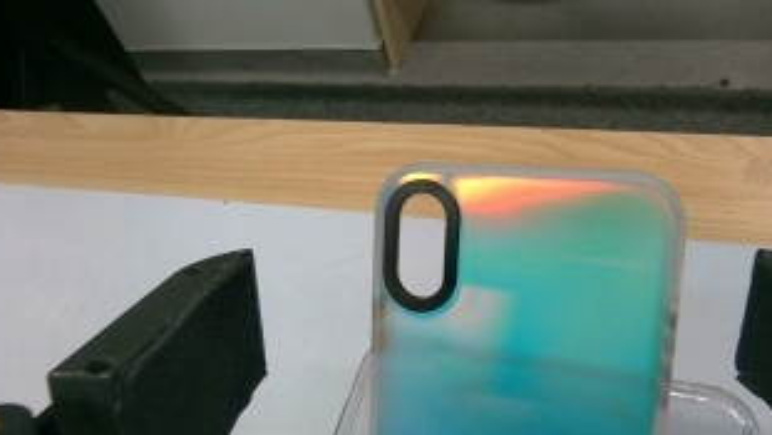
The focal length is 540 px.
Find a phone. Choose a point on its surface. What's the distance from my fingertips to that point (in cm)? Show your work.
Where the fingertips would meet: pixel (493, 268), depth ≈ 11.2 cm
Phone: pixel (522, 351), depth ≈ 12.9 cm
Ahead = object depth − fingertip depth = 12.9 − 11.2 = 1.7 cm
Right of the fingertips ≈ 0.8 cm
Down from the fingertips ≈ 2.1 cm
Total distance = √(ahead² + right² + down²) = √(1.7² + 0.8² + 2.1²) = 2.8 cm
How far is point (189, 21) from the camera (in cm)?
146.9
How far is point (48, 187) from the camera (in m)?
0.341
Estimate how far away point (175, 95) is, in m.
1.568
